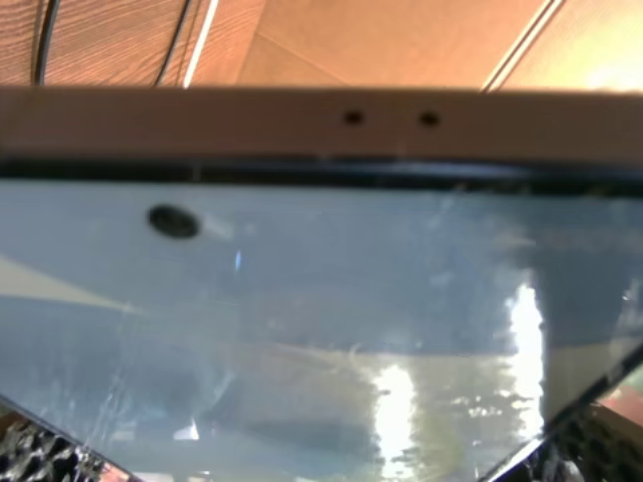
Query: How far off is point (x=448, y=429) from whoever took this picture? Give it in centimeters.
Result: 7.0 cm
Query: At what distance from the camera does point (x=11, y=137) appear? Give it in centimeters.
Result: 3.9 cm
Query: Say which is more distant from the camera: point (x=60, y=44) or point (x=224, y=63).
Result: point (x=224, y=63)
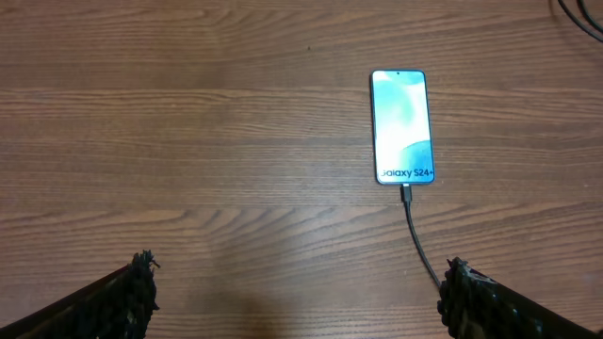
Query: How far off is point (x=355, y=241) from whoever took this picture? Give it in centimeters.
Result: 38.0 cm
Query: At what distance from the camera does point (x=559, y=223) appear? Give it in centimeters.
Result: 39.5 cm
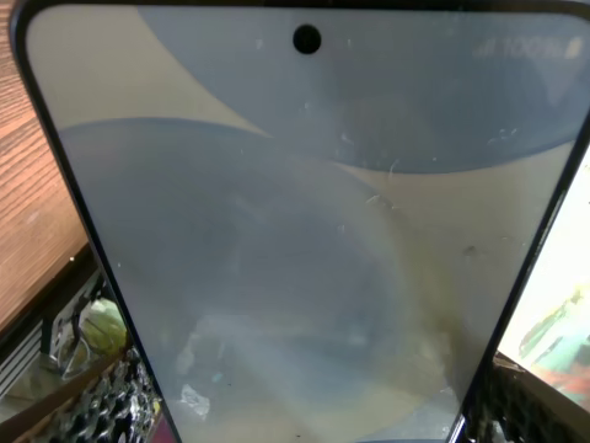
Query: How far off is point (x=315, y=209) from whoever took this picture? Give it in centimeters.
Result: 6.5 cm
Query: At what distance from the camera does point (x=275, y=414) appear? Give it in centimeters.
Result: 9.5 cm
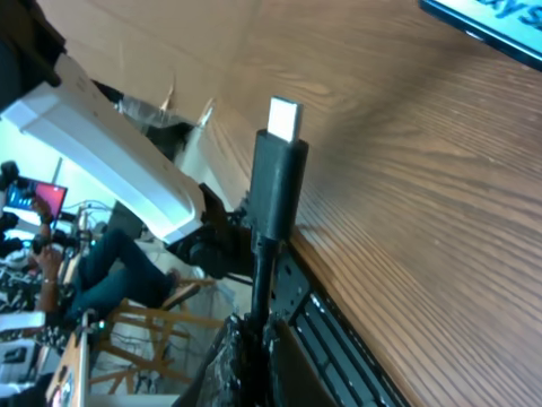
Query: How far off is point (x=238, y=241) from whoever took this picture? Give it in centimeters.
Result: 44.0 cm
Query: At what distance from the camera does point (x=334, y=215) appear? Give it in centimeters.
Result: 45.0 cm
